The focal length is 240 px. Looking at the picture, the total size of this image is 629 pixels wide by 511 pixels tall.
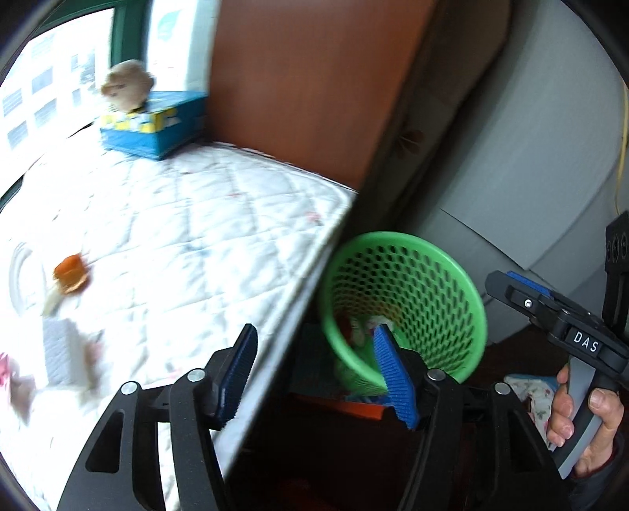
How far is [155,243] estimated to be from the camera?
8.92 inches

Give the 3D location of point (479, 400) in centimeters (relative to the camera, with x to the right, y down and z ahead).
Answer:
(5.9, 4.7, 6.1)

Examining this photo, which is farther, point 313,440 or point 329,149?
point 313,440

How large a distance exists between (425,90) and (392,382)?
2.019ft

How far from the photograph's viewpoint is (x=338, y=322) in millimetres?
469

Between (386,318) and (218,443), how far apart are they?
46.9 centimetres

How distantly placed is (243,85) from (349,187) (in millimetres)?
238

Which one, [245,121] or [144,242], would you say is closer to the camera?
[144,242]

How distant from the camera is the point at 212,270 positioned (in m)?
0.23

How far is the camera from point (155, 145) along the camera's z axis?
0.29 meters

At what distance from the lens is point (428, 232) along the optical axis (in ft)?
2.01

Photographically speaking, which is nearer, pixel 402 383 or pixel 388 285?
pixel 402 383

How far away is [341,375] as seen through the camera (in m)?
0.41

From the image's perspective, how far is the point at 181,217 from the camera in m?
0.26

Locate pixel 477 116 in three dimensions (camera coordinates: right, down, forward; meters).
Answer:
(0.383, -0.352, 0.385)

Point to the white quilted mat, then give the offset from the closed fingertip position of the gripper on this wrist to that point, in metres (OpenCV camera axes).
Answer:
(189,236), offset (-0.138, -0.069, 0.111)

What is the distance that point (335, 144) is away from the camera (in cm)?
31.7

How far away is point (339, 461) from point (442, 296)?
0.40 m
